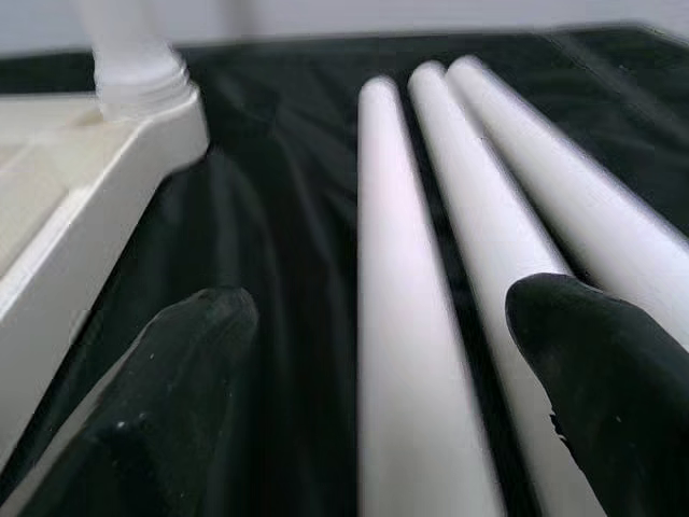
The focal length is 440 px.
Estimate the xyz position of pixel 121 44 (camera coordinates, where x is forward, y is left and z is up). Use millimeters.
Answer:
(256, 132, 123)

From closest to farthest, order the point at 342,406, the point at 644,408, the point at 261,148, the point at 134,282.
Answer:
1. the point at 644,408
2. the point at 342,406
3. the point at 134,282
4. the point at 261,148

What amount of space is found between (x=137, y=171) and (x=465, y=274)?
186mm

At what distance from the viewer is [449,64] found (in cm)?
40.4

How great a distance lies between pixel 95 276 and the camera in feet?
0.655

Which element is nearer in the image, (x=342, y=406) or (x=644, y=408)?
(x=644, y=408)

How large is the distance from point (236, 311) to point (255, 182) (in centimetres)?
19.0

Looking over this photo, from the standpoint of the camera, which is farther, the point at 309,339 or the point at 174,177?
the point at 174,177

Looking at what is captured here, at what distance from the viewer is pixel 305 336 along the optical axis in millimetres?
172

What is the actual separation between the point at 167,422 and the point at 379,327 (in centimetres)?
9.0

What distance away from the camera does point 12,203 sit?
0.217 meters

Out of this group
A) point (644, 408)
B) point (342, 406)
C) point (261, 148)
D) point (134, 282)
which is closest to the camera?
point (644, 408)

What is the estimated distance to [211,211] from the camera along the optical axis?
0.800 ft

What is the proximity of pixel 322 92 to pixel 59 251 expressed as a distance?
0.834 feet

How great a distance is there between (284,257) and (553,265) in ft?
0.384

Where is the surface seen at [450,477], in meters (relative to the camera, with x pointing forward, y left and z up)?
(0.106, -0.026, -0.055)

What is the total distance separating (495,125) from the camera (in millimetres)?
266

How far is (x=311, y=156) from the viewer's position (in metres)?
0.286

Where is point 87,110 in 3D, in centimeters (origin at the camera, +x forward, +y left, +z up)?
(29.2, 17.3, 9.6)

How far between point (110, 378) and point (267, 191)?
202 mm

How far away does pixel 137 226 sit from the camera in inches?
9.35

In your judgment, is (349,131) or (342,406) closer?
(342,406)

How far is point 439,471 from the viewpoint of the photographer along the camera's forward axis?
0.107 metres
